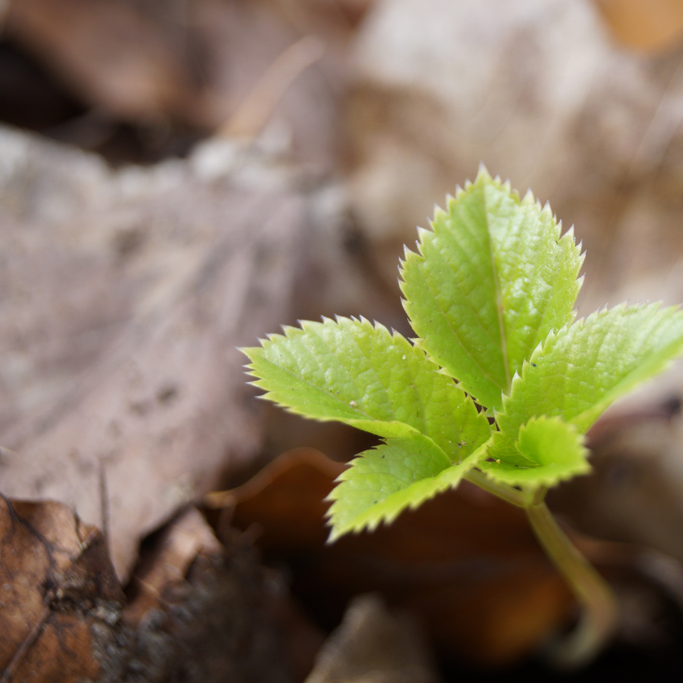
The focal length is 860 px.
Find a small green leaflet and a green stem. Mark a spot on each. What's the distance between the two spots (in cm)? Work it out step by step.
Small green leaflet: at (365, 384), depth ≈ 4.4 cm
Green stem: at (569, 569), depth ≈ 5.3 cm
Gap across the image ≈ 1.6 cm
Depth gap = 5.3 − 4.4 = 0.9 cm
Straight-line distance = √(gap across the image² + depth gap²) = √(1.6² + 0.9²) = 1.8 cm
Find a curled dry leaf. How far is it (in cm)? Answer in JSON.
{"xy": [409, 559], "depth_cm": 6.3}
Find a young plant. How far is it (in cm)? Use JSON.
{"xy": [477, 376], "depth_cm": 4.6}
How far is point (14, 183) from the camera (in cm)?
7.4
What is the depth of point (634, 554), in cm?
6.7
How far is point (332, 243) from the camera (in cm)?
7.6
